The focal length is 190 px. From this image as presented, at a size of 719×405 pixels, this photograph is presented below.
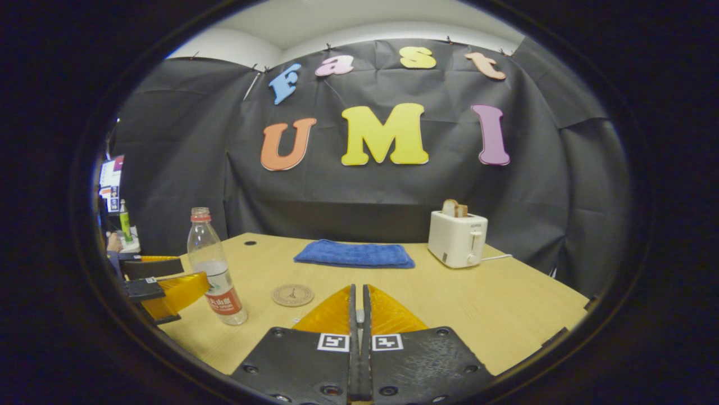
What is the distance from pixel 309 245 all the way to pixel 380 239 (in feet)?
1.027

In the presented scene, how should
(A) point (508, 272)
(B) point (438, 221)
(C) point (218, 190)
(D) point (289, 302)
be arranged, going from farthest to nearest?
(C) point (218, 190)
(B) point (438, 221)
(A) point (508, 272)
(D) point (289, 302)

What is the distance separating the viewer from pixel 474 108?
515 mm

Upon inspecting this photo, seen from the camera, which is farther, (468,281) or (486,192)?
(486,192)

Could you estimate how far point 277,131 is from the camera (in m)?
0.806

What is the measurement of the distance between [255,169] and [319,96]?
1.781ft

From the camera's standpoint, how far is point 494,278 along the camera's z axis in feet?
1.225

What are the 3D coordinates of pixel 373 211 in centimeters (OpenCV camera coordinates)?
(7.4, -3.7, 75.4)

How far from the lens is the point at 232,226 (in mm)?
893

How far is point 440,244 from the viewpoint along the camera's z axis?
55.8 cm

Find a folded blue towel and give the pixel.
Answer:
(353, 253)

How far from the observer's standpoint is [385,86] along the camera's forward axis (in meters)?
0.637

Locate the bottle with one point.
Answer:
(217, 275)

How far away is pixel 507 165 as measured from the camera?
533 mm

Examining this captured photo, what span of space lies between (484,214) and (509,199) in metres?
0.141

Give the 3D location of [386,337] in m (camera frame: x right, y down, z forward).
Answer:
(0.014, 0.063, 0.070)

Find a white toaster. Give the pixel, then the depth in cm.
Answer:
(456,239), 46.5 cm

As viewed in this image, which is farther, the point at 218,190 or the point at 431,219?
the point at 218,190

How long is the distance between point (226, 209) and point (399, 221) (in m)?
0.910

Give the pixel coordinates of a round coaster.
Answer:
(293, 293)

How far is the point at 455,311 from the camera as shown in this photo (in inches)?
10.74
